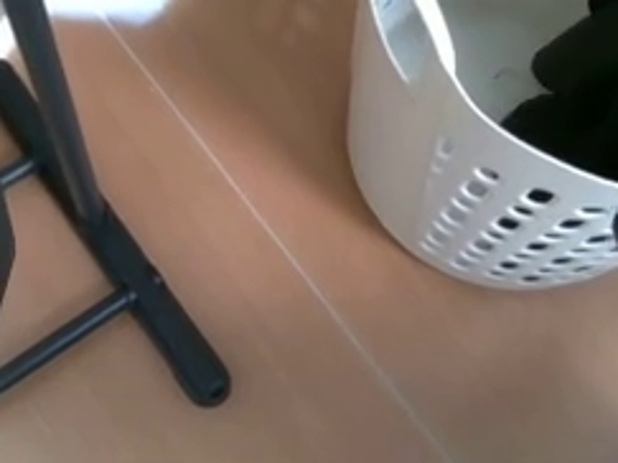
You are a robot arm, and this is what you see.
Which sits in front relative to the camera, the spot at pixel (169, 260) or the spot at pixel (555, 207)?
Should be the spot at pixel (555, 207).

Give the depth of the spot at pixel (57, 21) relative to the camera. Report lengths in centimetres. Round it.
Around 85 cm.

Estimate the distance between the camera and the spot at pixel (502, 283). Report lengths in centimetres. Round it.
Somewhere near 77 cm.

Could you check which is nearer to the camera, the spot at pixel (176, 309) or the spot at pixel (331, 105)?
The spot at pixel (176, 309).

